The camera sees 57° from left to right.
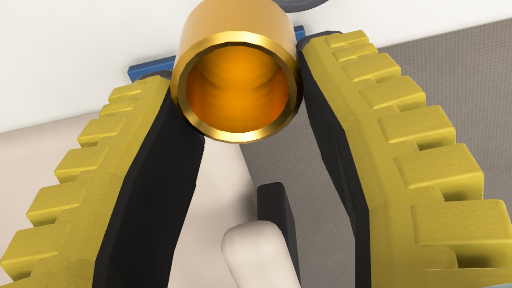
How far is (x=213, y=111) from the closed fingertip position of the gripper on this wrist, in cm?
1.0

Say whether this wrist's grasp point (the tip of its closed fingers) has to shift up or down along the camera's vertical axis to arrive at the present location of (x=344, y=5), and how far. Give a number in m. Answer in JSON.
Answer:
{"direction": "up", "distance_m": 0.088}

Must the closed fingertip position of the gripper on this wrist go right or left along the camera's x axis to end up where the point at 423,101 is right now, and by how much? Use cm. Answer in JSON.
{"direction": "right", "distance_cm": 3.7}

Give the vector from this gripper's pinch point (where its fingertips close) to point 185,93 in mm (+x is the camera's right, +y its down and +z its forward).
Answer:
(-16, -2, -13)

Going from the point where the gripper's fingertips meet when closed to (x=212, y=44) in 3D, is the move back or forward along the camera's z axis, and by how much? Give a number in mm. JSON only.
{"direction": "back", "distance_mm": 23}

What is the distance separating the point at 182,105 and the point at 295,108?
0.101 ft

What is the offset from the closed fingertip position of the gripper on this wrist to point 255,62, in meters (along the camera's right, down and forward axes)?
(0.003, -0.014, 0.008)

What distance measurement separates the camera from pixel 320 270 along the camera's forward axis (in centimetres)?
179.8

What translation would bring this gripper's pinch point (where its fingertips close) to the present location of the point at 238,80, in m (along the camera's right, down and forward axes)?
(-0.003, -0.008, 0.012)

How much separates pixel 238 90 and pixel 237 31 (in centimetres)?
3.9

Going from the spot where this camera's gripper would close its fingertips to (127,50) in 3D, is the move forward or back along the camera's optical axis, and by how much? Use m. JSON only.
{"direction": "forward", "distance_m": 0.223}

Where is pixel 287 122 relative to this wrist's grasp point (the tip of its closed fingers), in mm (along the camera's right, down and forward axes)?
(12, 6, -7)

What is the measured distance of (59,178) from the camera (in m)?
0.108

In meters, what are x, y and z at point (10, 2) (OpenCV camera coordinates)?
(-0.176, -0.101, 0.337)

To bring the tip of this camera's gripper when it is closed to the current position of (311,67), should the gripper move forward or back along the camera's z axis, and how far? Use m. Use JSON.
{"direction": "back", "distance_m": 0.020}

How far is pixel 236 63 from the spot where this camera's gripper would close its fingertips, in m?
0.016

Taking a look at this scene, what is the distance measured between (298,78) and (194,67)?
1.44 inches

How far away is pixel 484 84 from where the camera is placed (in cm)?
127.4

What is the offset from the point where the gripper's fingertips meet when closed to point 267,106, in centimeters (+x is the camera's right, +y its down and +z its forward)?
(0.6, 0.1, 0.1)

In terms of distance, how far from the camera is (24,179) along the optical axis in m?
0.681
